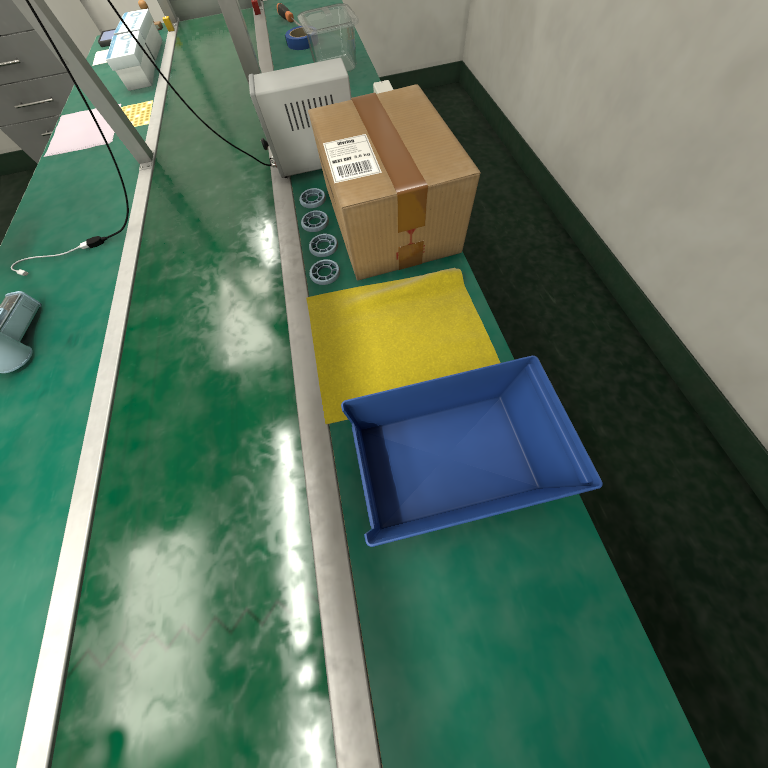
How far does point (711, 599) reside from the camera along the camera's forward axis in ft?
2.991

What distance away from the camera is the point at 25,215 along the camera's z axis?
71.8 centimetres

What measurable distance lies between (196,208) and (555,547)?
98.2 centimetres

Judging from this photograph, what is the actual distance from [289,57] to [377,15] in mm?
1701

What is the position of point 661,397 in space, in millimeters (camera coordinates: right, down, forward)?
(1171, 57, 1181)

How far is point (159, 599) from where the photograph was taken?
1.202ft

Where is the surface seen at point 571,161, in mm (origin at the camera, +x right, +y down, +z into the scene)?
(976, -1159, 1457)

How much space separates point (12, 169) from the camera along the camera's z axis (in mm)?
2174

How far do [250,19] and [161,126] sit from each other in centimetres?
77.5

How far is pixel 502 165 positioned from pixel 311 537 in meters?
2.381

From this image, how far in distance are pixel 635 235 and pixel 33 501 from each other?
2007 mm

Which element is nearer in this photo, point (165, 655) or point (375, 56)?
point (165, 655)

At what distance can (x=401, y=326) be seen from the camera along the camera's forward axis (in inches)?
19.76

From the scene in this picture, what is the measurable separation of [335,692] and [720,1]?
1896 mm

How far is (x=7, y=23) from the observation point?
1306mm

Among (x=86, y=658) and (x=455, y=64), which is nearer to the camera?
(x=86, y=658)

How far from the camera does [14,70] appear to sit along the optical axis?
1.425m

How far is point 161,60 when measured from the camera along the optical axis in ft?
3.419

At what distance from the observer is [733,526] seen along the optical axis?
38.81 inches

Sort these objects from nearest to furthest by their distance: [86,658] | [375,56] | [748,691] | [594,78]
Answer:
[86,658] → [748,691] → [594,78] → [375,56]

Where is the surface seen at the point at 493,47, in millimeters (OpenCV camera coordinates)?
(716, -2200, 1829)

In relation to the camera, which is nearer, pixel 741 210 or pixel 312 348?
pixel 312 348

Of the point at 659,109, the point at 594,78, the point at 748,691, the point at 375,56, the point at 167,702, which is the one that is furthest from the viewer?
the point at 375,56
